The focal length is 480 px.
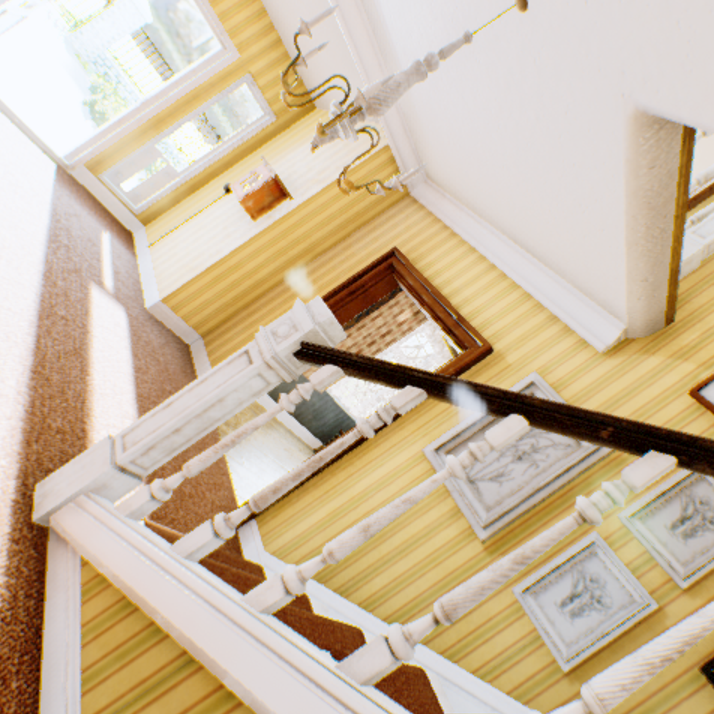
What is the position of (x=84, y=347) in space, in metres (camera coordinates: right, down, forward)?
(-1.92, -0.08, 3.47)

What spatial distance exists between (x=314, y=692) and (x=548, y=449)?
2258 mm

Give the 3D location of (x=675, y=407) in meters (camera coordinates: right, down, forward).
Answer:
(2.01, 0.31, 2.97)

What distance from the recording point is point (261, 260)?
5.10m

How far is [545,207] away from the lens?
3.22 m

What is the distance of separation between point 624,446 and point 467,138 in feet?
9.69

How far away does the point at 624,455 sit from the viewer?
2951mm

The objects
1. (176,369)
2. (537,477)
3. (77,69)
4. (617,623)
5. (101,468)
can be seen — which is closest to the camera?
(101,468)

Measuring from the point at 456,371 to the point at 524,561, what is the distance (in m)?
2.39

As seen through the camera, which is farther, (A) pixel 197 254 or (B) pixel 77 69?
(B) pixel 77 69

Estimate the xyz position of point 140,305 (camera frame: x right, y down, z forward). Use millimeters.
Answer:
(-2159, -527, 4850)

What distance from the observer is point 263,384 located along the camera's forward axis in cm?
227

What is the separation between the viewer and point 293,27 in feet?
16.2

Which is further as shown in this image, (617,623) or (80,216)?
(80,216)

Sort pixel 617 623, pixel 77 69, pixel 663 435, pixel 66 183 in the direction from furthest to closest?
pixel 77 69 > pixel 66 183 > pixel 617 623 > pixel 663 435

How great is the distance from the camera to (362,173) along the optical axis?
16.1ft

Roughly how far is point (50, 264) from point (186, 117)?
2.75 meters

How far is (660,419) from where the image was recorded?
2972 millimetres

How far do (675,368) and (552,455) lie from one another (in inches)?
39.2

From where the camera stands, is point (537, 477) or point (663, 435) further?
point (537, 477)

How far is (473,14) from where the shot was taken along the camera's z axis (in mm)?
2575

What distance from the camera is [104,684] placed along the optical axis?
5.73 ft

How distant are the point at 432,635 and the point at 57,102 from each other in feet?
25.7
